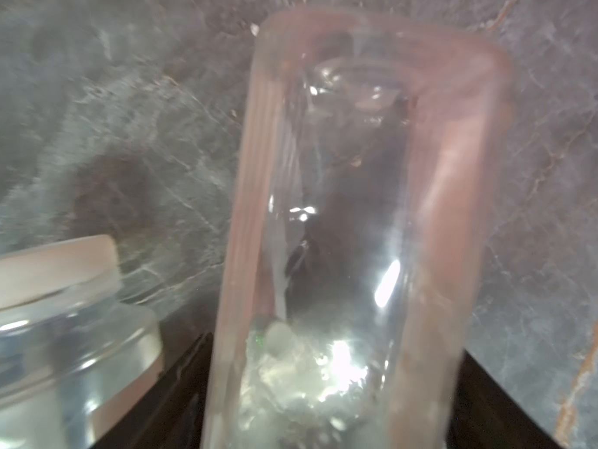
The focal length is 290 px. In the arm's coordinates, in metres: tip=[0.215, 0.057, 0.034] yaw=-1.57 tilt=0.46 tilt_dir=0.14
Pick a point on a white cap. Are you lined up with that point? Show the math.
White cap: at (11, 280)
Going straight down, the gripper lands at: (322, 310)
Offset right in the image ≈ -0.084 m
Offset up in the image ≈ 0.025 m
Image right, in the arm's axes = (cos(yaw), sin(yaw)) = (cos(-1.57), sin(-1.57)) = (0.001, -1.000)
Image up, in the arm's axes = (-sin(yaw), cos(yaw)) = (1.000, 0.001)
Move = offset right * image right + offset up * image up = -0.084 * (0.001, -1.000) + 0.025 * (1.000, 0.001) = (0.025, 0.084) m
Target = tip + move = (0.215, 0.057) + (0.025, 0.084) = (0.240, 0.141) m
Distance to move = sqrt(0.025^2 + 0.084^2) = 0.088 m
Lined up (within 0.02 m)? 0.088 >= 0.02, so no
